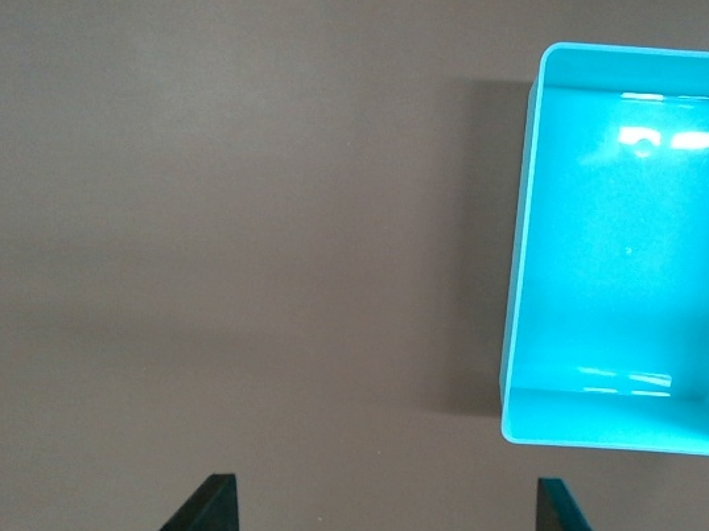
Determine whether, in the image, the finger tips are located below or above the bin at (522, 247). below
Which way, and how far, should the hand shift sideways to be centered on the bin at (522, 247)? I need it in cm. 9 cm to the right
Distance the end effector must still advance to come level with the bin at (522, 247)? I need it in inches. 10 in
